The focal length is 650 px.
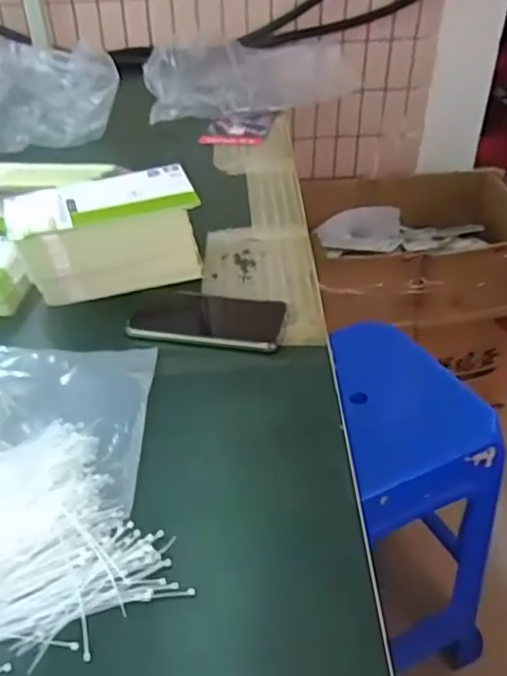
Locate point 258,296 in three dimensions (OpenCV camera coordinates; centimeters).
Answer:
(0.5, -4.4, 72.9)

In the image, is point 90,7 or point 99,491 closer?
point 99,491

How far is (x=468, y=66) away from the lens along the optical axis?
1389 mm

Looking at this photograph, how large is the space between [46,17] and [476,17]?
80.6 centimetres

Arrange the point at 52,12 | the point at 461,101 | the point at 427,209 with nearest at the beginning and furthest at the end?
1. the point at 52,12
2. the point at 461,101
3. the point at 427,209

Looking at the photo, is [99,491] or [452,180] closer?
[99,491]

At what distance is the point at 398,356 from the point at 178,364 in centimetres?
39.2

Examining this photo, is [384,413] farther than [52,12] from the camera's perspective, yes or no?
No

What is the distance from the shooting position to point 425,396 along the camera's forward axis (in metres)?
0.885

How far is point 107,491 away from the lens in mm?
513

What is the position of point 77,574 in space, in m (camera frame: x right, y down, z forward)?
(-0.127, 0.170, 0.451)

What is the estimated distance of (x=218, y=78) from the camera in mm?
1105

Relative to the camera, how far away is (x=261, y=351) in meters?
0.658

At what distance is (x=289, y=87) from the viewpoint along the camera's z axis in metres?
1.227

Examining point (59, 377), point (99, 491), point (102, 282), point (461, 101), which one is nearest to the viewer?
point (99, 491)

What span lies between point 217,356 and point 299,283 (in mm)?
145

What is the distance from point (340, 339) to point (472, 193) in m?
0.789

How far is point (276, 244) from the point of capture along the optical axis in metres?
0.800

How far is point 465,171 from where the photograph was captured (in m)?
1.512

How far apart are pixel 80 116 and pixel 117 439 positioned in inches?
25.86

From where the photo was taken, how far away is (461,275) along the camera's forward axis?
1.319m

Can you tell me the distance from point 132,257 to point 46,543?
0.340 m

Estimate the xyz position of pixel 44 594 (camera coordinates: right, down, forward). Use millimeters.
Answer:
(-148, 182, 442)
